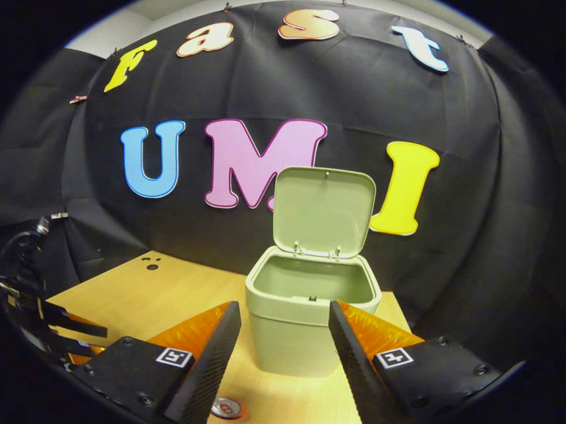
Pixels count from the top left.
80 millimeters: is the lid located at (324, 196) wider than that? Yes
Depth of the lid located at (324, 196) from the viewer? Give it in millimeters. Around 387 millimeters
